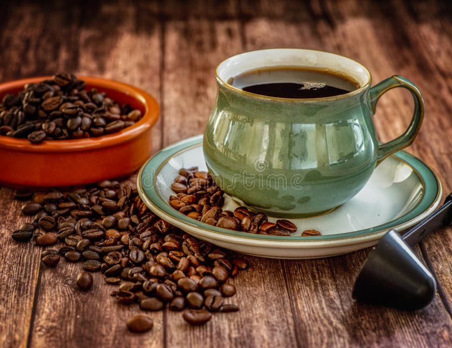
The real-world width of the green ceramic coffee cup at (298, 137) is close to 4 inches.
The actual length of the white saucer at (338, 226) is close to 6 inches.
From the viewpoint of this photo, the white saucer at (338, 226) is 17 inches away.
